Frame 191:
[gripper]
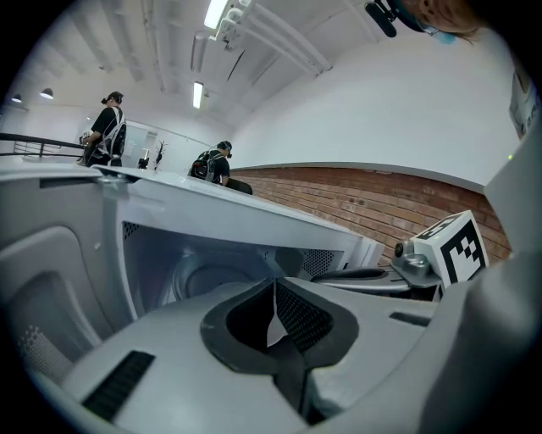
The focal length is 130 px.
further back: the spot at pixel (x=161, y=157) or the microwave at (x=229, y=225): The spot at pixel (x=161, y=157).
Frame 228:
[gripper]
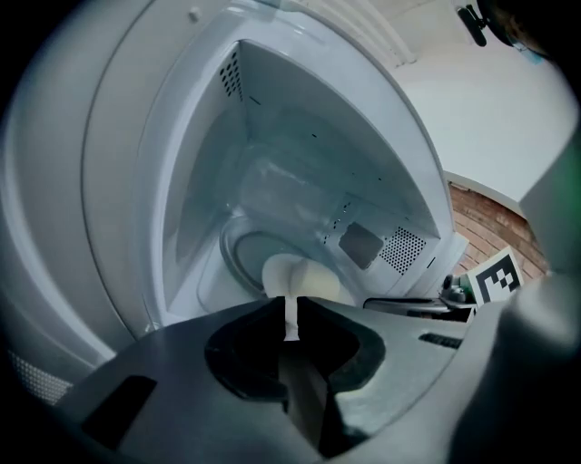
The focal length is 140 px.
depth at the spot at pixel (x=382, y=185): 7 inches.
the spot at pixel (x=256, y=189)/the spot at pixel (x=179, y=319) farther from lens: The spot at pixel (x=256, y=189).
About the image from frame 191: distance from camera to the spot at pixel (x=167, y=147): 121 inches.
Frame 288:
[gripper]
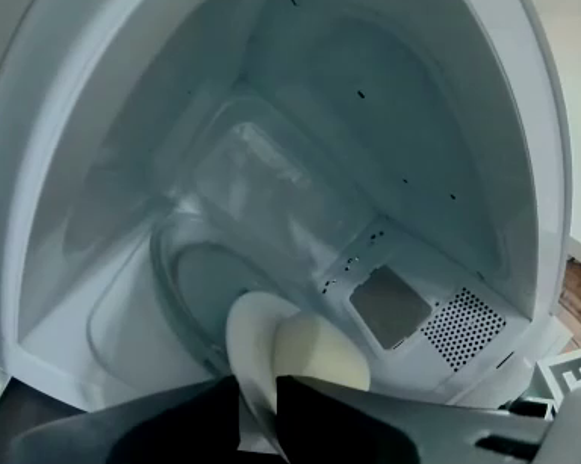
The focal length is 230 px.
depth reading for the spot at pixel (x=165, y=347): 4 inches.
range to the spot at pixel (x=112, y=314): 4 inches.
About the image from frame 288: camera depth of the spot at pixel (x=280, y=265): 14 inches.
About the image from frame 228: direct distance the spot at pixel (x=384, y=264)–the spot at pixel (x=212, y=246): 11 inches.
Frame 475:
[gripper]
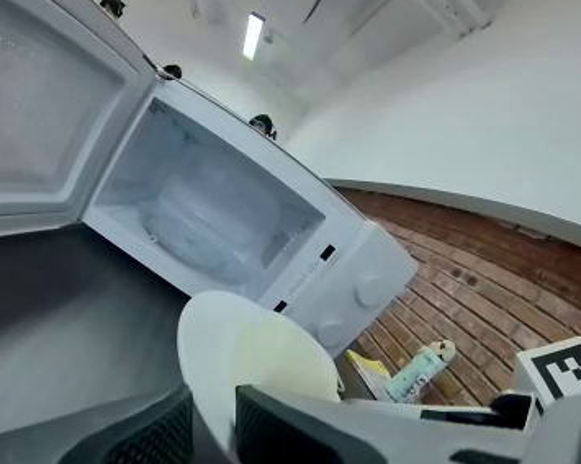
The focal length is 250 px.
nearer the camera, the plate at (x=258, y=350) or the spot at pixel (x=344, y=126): The plate at (x=258, y=350).
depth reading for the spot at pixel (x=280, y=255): 16 inches.
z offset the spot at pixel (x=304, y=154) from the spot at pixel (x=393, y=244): 107 inches.
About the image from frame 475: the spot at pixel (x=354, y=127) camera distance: 88 inches.
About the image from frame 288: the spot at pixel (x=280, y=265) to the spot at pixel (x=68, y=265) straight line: 12 inches.
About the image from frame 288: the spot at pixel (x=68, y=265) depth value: 3 inches.
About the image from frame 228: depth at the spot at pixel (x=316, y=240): 15 inches.
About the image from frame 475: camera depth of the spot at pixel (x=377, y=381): 26 inches.
